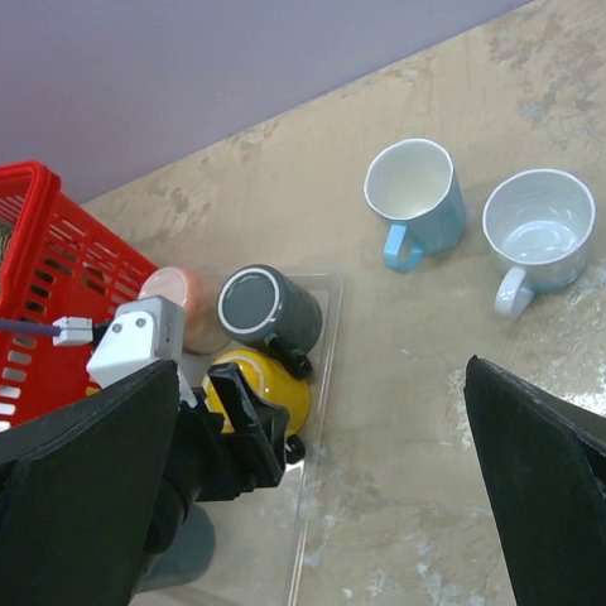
- Is a finger opening of 4.2 cm too small for the blue-grey mug @ column 410, row 182?
a. Yes b. No
- a.
- Select up or down. In the frame, which way is the blue-grey mug @ column 410, row 182 from the yellow mug @ column 268, row 378?
a. down b. up
- b.
- In this photo, would you say the handle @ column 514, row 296 is down or up from the blue-grey mug @ column 410, row 182?
a. down b. up
- a.
- Should the blue-grey mug @ column 410, row 182 be slid right or left to be centred horizontally, assuming the camera doesn't move?
a. left b. right
- a.
- The blue-grey mug @ column 410, row 182 is where the yellow mug @ column 268, row 378 has to end up. Which way does it move, left or right?
a. left b. right
- b.
- The handle is fixed in place; which horizontal direction should the yellow mug @ column 268, row 378 be shifted to reach it?
a. right b. left
- a.
